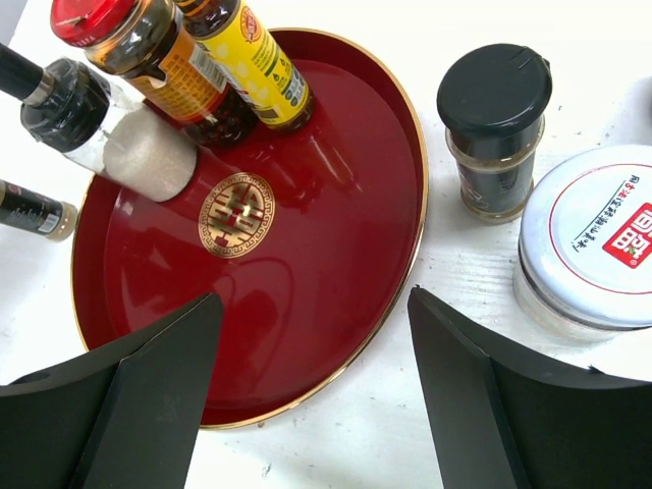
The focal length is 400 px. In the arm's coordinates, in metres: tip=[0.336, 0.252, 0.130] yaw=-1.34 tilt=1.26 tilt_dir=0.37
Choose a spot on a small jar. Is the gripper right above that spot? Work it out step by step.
Small jar: at (583, 282)
Spot straight below the gripper: (380, 331)
Offset right in the image: about 0.089 m
Offset up in the image: about 0.000 m
Image right, in the arm's axes = (cos(yaw), sin(yaw)) = (cos(-1.34), sin(-1.34)) = (0.229, -0.973)
Image up, in the arm's axes = (-sin(yaw), cos(yaw)) = (0.973, 0.229)
Move = offset right * image right + offset up * image up = 0.089 * (0.229, -0.973) + 0.000 * (0.973, 0.229) = (0.020, -0.087) m
Target = tip + move = (0.336, 0.252) + (0.020, -0.087) = (0.356, 0.165) m
Distance to move = sqrt(0.020^2 + (-0.087)^2) = 0.089 m
Lined up (within 0.02 m)? 0.089 >= 0.02, so no
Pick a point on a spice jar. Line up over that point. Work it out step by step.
Spice jar: at (494, 94)
Spot straight below the gripper: (380, 331)
Offset right in the image: about 0.074 m
Offset up in the image: about 0.071 m
Image right, in the arm's axes = (cos(yaw), sin(yaw)) = (cos(-1.34), sin(-1.34)) = (0.229, -0.973)
Image up, in the arm's axes = (-sin(yaw), cos(yaw)) = (0.973, 0.229)
Move = offset right * image right + offset up * image up = 0.074 * (0.229, -0.973) + 0.071 * (0.973, 0.229) = (0.086, -0.056) m
Target = tip + move = (0.336, 0.252) + (0.086, -0.056) = (0.422, 0.196) m
Distance to move = sqrt(0.086^2 + (-0.056)^2) = 0.103 m
Lined up to begin with (within 0.02 m)? 0.103 >= 0.02, so no
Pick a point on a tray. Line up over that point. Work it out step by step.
Tray: at (309, 275)
Spot straight below the gripper: (380, 331)
Offset right in the image: about -0.051 m
Offset up in the image: about 0.044 m
Image right, in the arm's axes = (cos(yaw), sin(yaw)) = (cos(-1.34), sin(-1.34)) = (0.229, -0.973)
Image up, in the arm's axes = (-sin(yaw), cos(yaw)) = (0.973, 0.229)
Move = offset right * image right + offset up * image up = -0.051 * (0.229, -0.973) + 0.044 * (0.973, 0.229) = (0.031, 0.060) m
Target = tip + move = (0.336, 0.252) + (0.031, 0.060) = (0.367, 0.312) m
Distance to move = sqrt(0.031^2 + 0.060^2) = 0.068 m
Lined up to begin with (within 0.02 m)? 0.068 >= 0.02, so no
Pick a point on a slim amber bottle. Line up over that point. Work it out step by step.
Slim amber bottle: at (225, 25)
Spot straight below the gripper: (380, 331)
Offset right in the image: about -0.051 m
Offset up in the image: about 0.158 m
Image right, in the arm's axes = (cos(yaw), sin(yaw)) = (cos(-1.34), sin(-1.34)) = (0.229, -0.973)
Image up, in the arm's axes = (-sin(yaw), cos(yaw)) = (0.973, 0.229)
Move = offset right * image right + offset up * image up = -0.051 * (0.229, -0.973) + 0.158 * (0.973, 0.229) = (0.142, 0.086) m
Target = tip + move = (0.336, 0.252) + (0.142, 0.086) = (0.478, 0.338) m
Distance to move = sqrt(0.142^2 + 0.086^2) = 0.166 m
Lined up to begin with (within 0.02 m)? 0.166 >= 0.02, so no
